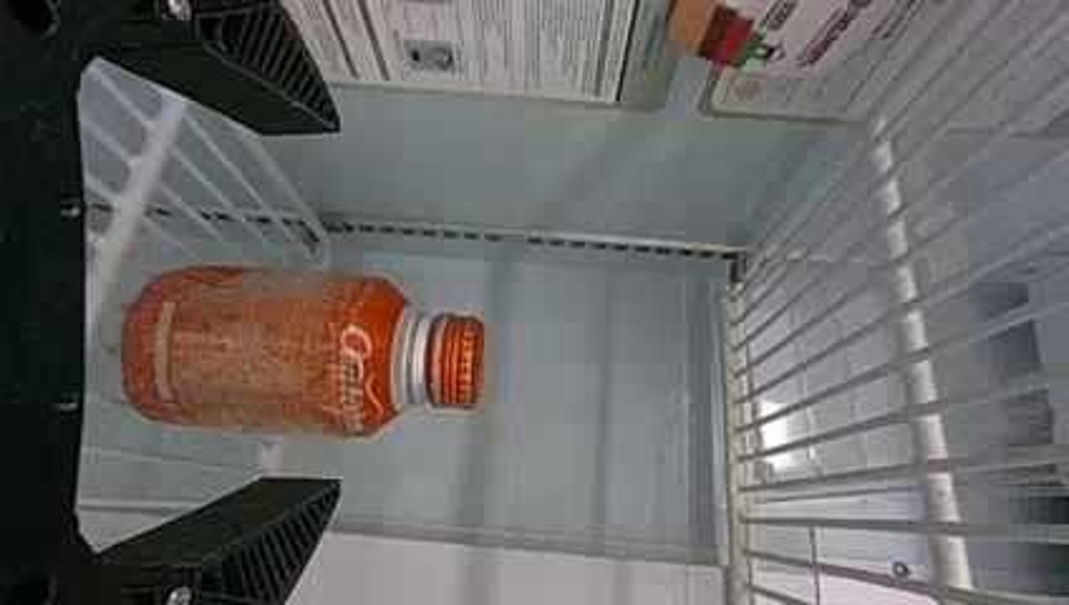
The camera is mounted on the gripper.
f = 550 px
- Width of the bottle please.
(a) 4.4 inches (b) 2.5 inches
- (b) 2.5 inches
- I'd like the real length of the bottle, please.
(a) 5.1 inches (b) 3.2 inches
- (a) 5.1 inches
